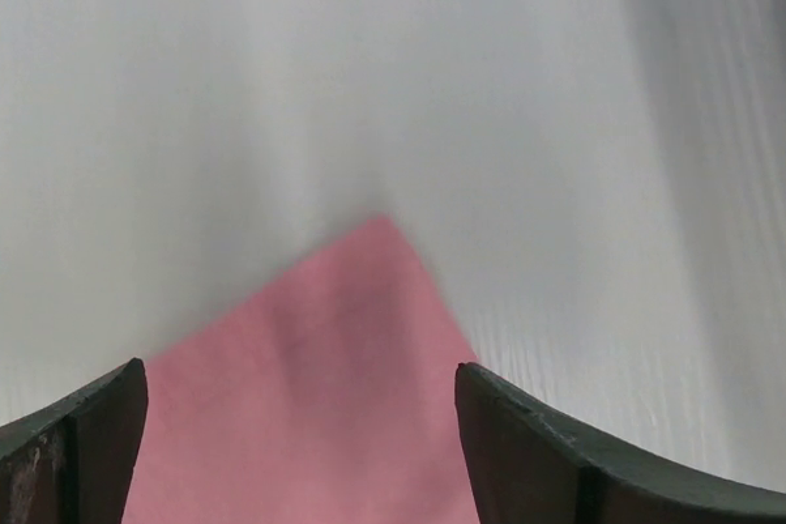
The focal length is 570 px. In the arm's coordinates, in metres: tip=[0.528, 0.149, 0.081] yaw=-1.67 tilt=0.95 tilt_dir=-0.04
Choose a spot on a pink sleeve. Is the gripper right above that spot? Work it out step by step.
Pink sleeve: pixel (349, 371)
Where the gripper would land: (313, 366)
Offset right in the picture ~ 0.013 m
Offset up in the picture ~ -0.001 m
Picture right, in the arm's axes = (cos(yaw), sin(yaw)) = (cos(-1.67), sin(-1.67)) = (-0.099, -0.995)
Picture up, in the arm's axes = (-sin(yaw), cos(yaw)) = (0.995, -0.099)
Move = offset right * picture right + offset up * picture up = 0.013 * (-0.099, -0.995) + (-0.001) * (0.995, -0.099) = (-0.002, -0.013) m
Target = tip + move = (0.528, 0.149) + (-0.002, -0.013) = (0.526, 0.136) m
Distance to move = sqrt((-0.002)**2 + (-0.013)**2) = 0.013 m
Lined up (within 0.02 m)? 0.013 < 0.02, so yes
